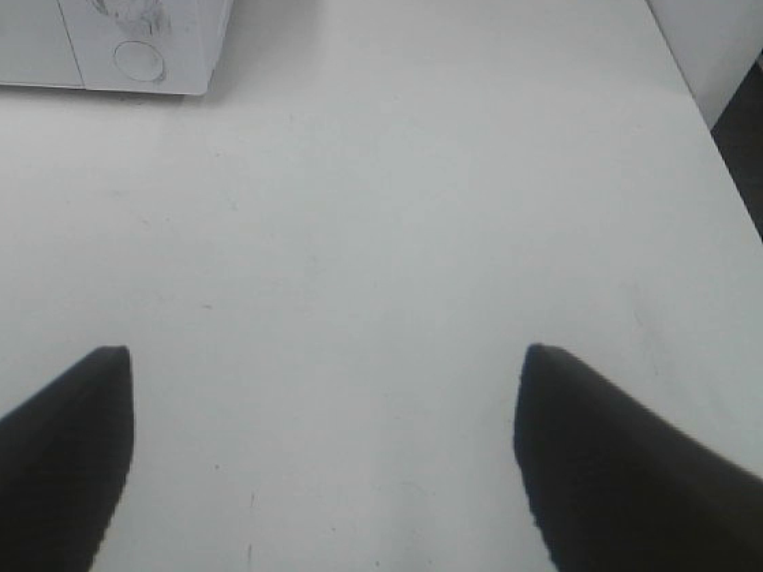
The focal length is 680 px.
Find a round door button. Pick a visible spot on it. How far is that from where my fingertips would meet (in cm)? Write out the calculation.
Where the fingertips would meet: pixel (326, 394), depth ≈ 12.0 cm
Round door button: pixel (137, 59), depth ≈ 49.6 cm
Ahead = object depth − fingertip depth = 49.6 − 12.0 = 37.6 cm
Right of the fingertips ≈ -13.7 cm
Down from the fingertips ≈ -14.6 cm
Total distance = √(ahead² + right² + down²) = √(37.6² + (-13.7)² + (-14.6)²) = 42.6 cm
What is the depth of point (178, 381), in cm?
38.6
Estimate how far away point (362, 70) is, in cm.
57.5
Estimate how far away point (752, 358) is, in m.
0.408
